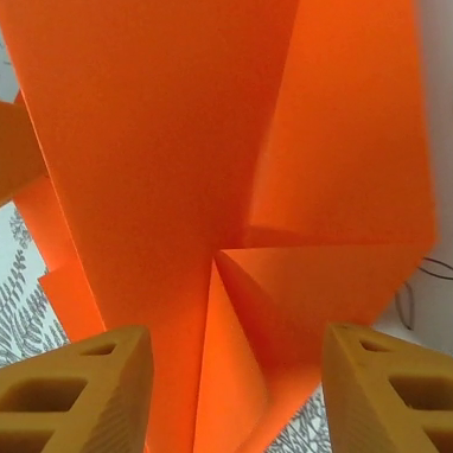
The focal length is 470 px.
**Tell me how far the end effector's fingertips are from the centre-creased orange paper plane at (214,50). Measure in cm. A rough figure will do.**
6 cm

